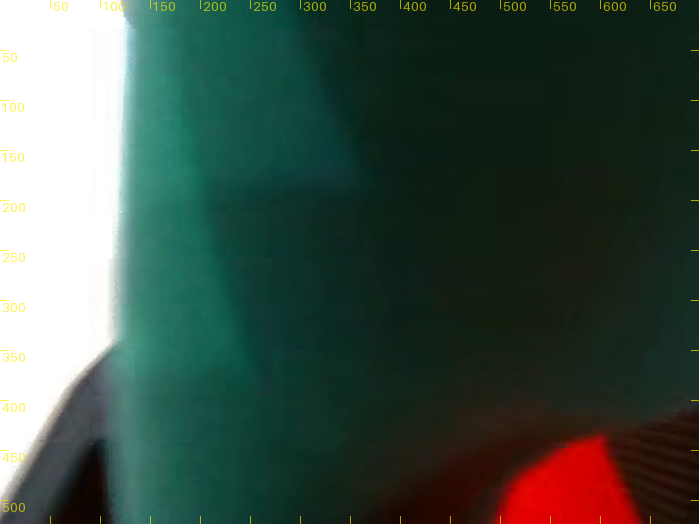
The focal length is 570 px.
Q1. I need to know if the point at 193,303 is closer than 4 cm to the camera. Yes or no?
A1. No

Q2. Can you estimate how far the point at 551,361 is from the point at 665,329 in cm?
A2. 1.2

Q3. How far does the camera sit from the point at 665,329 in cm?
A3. 5.8

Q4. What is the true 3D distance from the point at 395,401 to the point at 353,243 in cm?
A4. 1.8

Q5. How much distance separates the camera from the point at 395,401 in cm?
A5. 6.1

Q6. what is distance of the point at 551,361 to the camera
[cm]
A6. 5.7

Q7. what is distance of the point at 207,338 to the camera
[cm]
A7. 6.2

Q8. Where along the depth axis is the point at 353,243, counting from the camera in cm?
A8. 5.4

